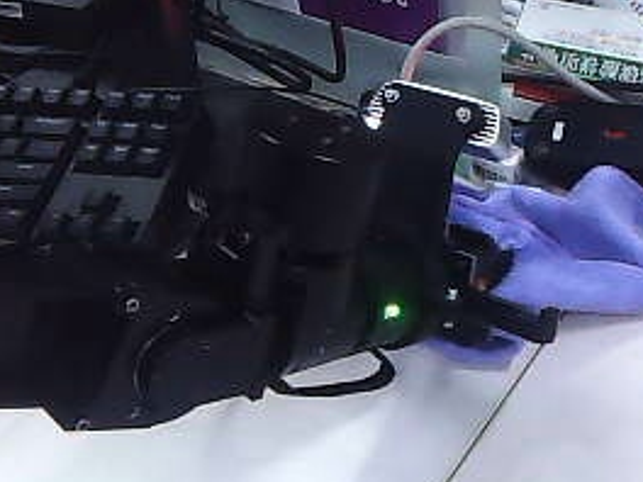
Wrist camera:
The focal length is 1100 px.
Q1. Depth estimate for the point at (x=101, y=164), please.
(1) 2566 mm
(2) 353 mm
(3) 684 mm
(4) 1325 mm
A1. 3

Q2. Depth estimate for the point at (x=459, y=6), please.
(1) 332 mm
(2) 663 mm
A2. 2

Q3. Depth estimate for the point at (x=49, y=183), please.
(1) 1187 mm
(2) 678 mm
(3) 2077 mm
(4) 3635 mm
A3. 2

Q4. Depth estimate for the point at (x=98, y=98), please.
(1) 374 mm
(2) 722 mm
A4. 2

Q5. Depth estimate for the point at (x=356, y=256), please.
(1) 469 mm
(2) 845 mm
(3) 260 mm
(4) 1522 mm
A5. 1

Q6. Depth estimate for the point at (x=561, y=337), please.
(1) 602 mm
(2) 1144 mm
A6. 1

